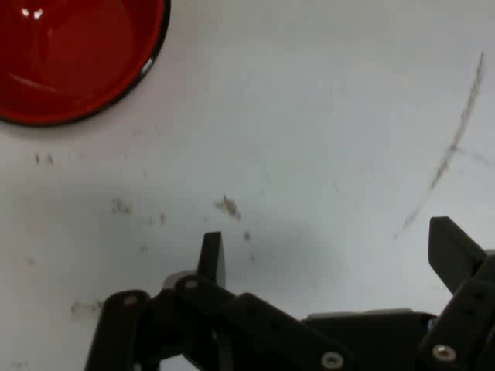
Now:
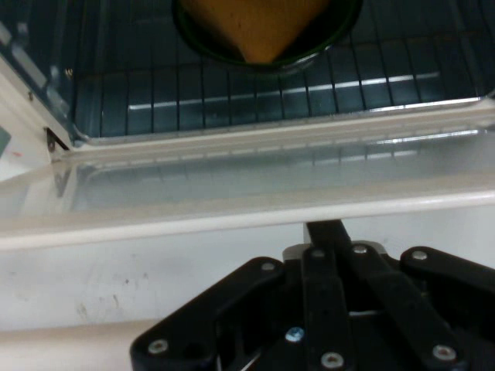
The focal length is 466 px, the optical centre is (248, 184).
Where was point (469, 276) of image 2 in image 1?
on the gripper
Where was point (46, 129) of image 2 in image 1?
out of view
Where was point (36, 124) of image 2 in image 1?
out of view
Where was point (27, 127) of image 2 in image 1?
out of view
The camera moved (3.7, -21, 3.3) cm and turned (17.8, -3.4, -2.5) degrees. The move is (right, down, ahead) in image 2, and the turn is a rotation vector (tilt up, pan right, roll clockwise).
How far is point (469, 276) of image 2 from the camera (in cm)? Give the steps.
Match in image 1: it moves with the camera, so can't triangulate
Estimated depth ≈ 13.3 cm
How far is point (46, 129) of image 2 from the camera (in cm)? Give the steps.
Match in image 1: out of view, so can't triangulate
Estimated depth ≈ 38.5 cm
